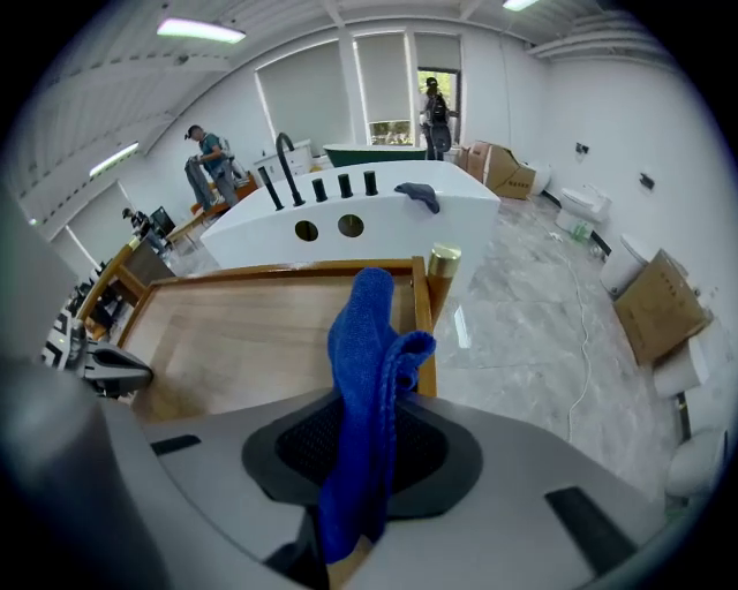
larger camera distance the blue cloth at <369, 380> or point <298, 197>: point <298, 197>
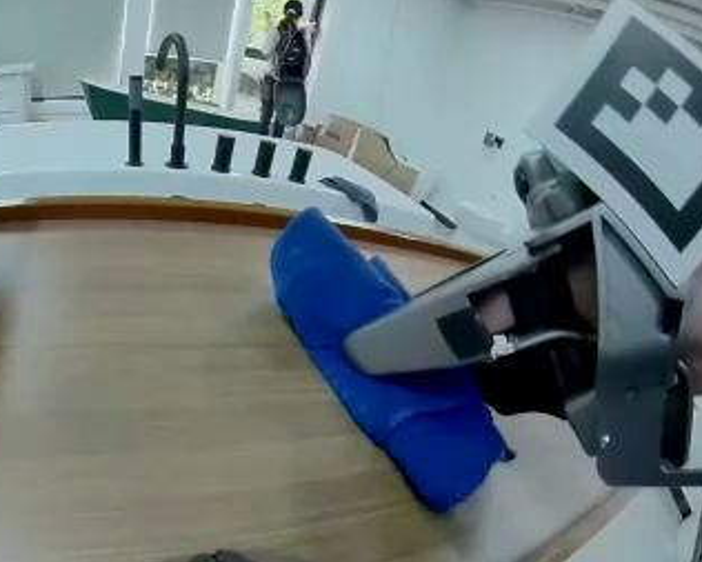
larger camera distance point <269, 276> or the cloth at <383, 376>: point <269, 276>
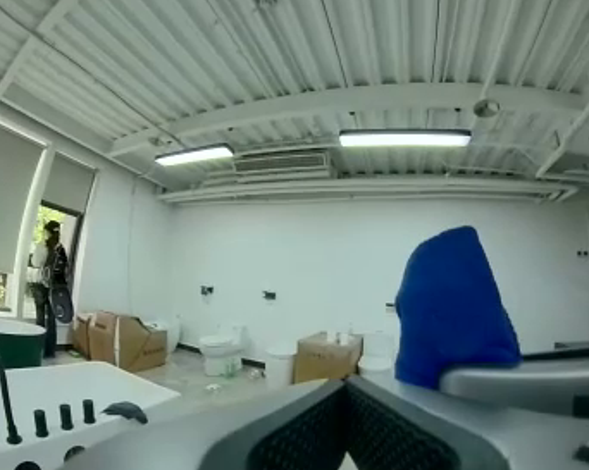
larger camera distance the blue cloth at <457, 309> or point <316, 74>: point <316, 74>
